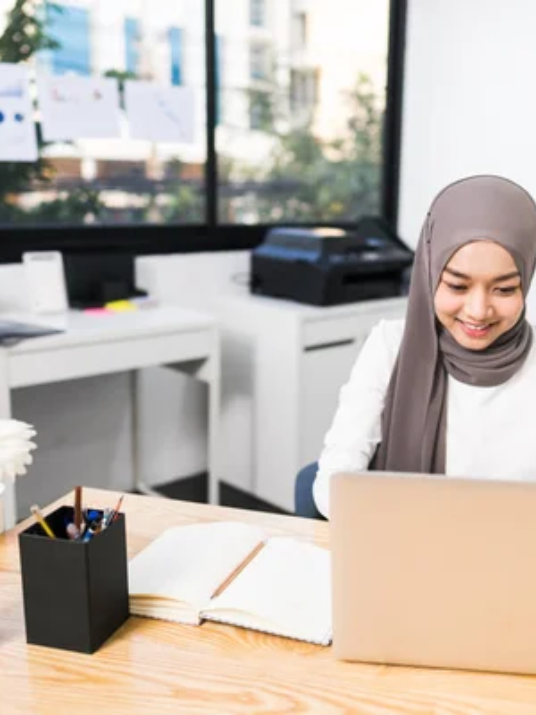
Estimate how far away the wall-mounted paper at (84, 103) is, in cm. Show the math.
Opposite edges: (38, 107), (119, 107)
Physical span parallel to the image plane ≈ 27.2 cm
Span in the image = 119 - 38 = 81 px
Focal length ≈ 810 px
Distance from the camera = focal length * physical span / span in the image = 810 * 27.2 / 81 = 272.0 cm
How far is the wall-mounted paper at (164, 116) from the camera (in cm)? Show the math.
Opposite edges: (126, 112), (194, 112)
Physical span parallel to the image plane ≈ 24.7 cm
Span in the image = 194 - 126 = 68 px
Distance from the camera = focal length * physical span / span in the image = 810 * 24.7 / 68 = 294.2 cm
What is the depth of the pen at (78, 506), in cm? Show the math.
Opposite edges: (79, 485), (78, 533)
Physical span parallel to the image plane ≈ 5.4 cm
Span in the image = sqrt((79 - 78)^2 + (533 - 485)^2) = 48 px
Distance from the camera = focal length * physical span / span in the image = 810 * 5.4 / 48 = 91.1 cm
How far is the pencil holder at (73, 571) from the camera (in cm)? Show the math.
Opposite edges: (72, 506), (72, 651)
Physical span parallel to the image plane ≈ 15.7 cm
Span in the image = 651 - 506 = 145 px
Distance from the camera = focal length * physical span / span in the image = 810 * 15.7 / 145 = 87.7 cm
